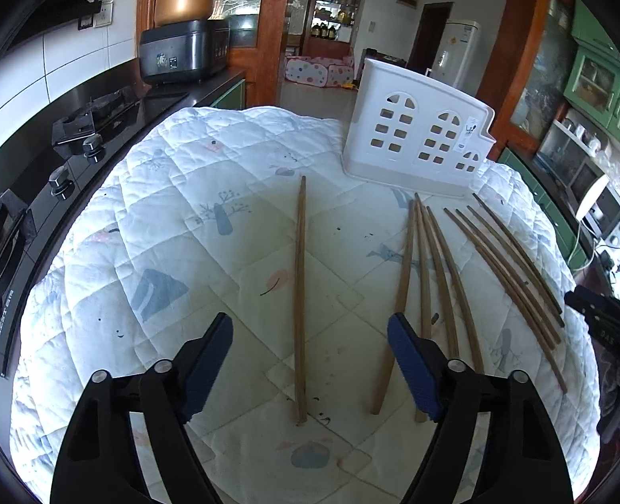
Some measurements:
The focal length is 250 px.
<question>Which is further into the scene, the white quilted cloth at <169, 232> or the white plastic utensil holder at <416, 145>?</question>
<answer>the white plastic utensil holder</answer>
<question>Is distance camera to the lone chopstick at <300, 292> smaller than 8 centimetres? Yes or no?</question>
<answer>no</answer>
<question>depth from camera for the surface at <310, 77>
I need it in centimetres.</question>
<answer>around 303.4 centimetres</answer>
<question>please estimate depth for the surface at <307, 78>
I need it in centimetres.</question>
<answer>around 306.0 centimetres</answer>
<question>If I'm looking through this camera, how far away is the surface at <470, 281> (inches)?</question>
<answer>around 8.5 inches</answer>
